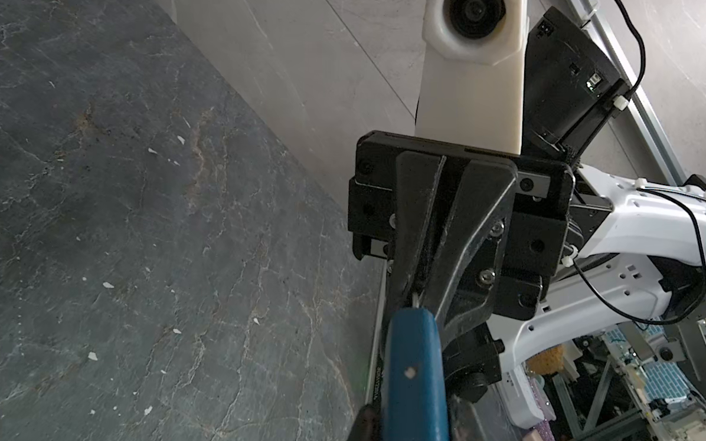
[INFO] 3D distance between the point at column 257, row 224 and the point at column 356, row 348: 7 inches
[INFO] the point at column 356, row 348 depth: 19 inches
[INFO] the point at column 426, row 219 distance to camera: 5 inches
